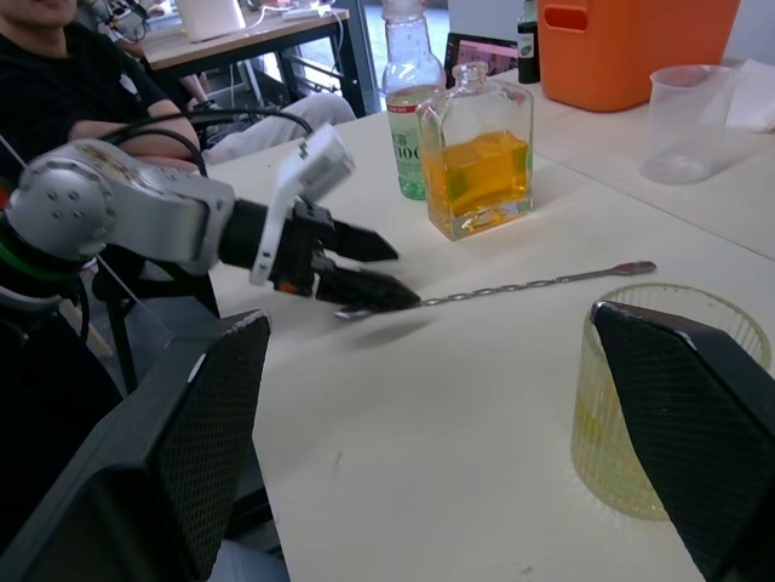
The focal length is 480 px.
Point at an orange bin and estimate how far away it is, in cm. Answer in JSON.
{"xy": [603, 47], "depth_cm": 55.1}
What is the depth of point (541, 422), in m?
0.28
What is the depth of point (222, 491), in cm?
7.5
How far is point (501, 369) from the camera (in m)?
0.32
